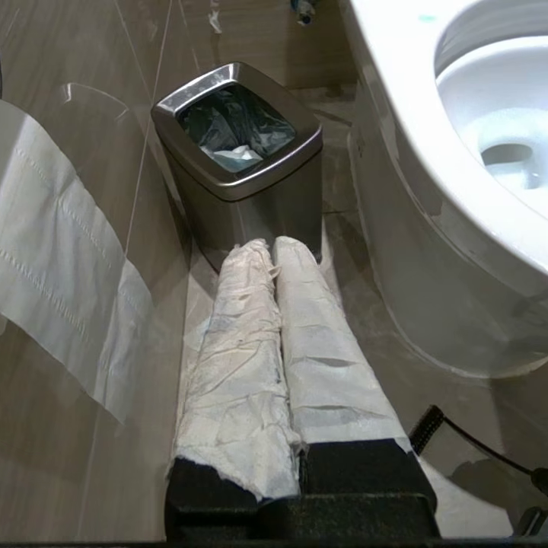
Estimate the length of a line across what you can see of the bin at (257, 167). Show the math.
Real size ~ 21.8 cm
Edges: (180, 195), (322, 145)
Apparent size = sqrt((322 - 180)**2 + (195 - 145)**2) = 151 px
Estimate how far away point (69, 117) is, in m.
0.478
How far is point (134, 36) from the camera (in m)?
0.694
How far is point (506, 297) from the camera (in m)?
0.446
